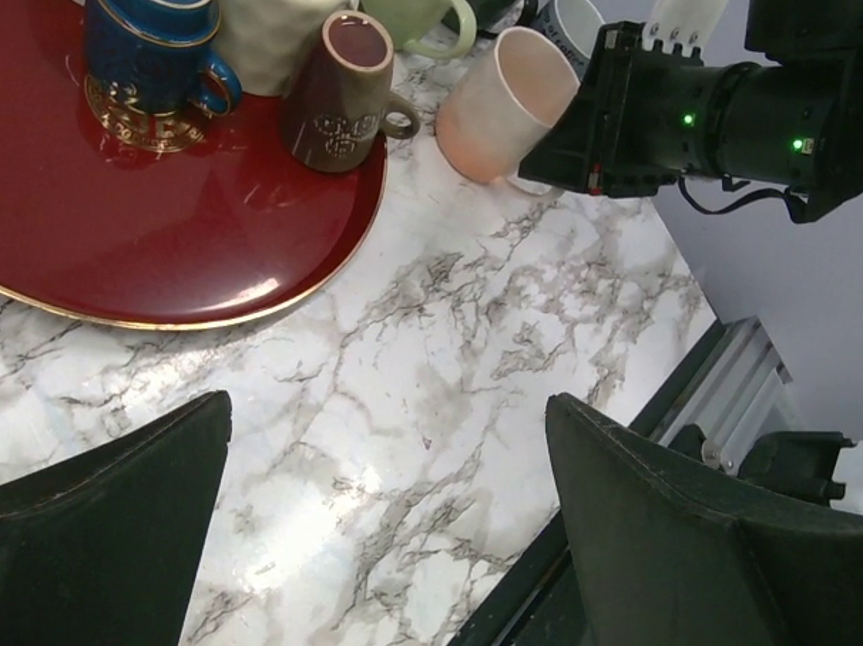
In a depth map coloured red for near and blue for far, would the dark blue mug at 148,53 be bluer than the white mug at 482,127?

no

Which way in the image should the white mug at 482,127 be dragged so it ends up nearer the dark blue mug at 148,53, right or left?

left

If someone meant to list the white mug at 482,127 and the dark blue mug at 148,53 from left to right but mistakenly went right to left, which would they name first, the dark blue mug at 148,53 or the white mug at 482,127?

the white mug

